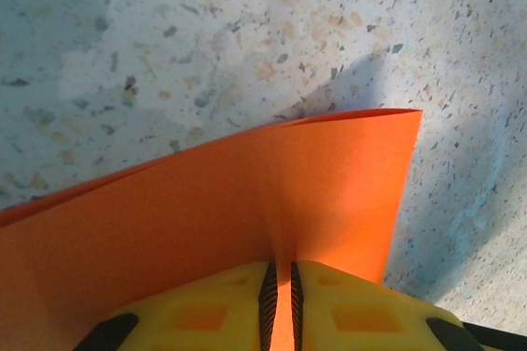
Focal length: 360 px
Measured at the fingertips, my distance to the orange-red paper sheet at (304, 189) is 24mm.
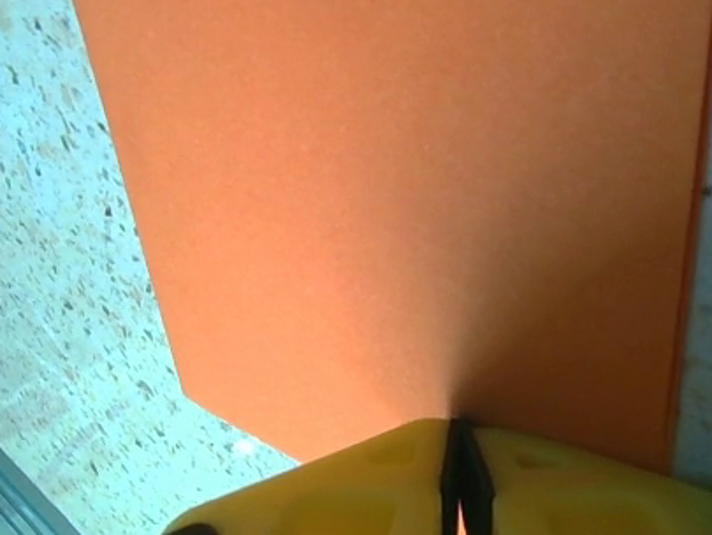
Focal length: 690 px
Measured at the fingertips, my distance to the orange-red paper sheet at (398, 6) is 59mm.
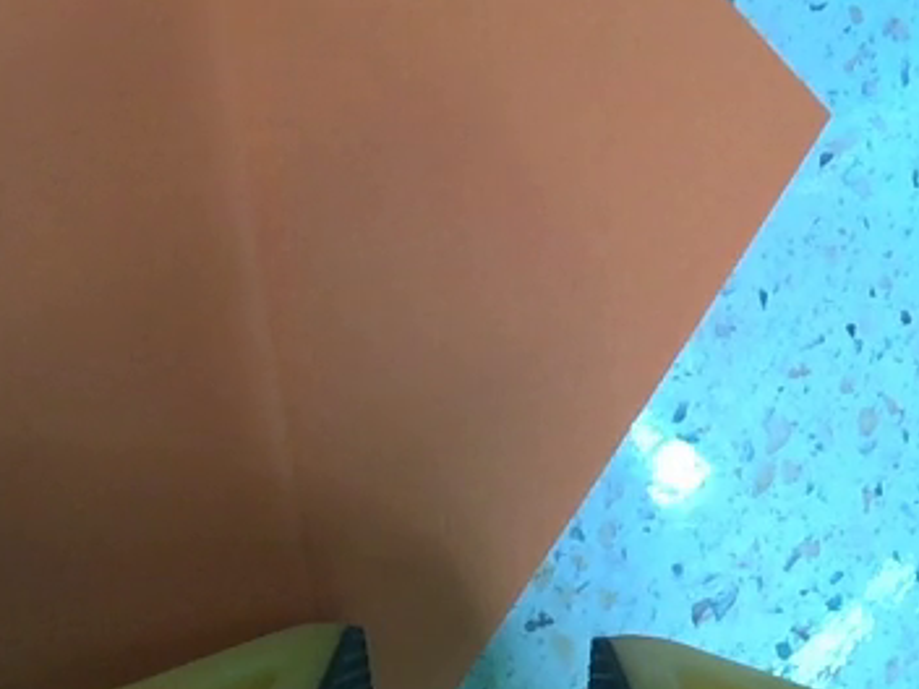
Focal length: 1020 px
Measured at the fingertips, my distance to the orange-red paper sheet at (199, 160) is 53mm.
